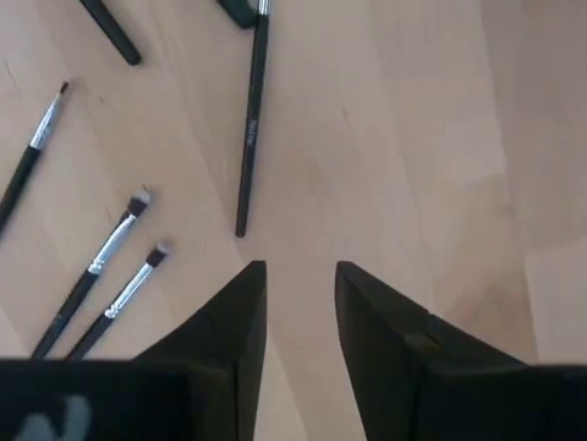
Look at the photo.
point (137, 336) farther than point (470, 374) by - 15.9 cm
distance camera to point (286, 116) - 18.7 cm
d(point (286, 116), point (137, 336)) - 14.3 cm
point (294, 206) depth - 19.9 cm
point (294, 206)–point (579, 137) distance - 13.9 cm
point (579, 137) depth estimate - 19.6 cm
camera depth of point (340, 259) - 20.7 cm
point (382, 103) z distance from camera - 18.7 cm
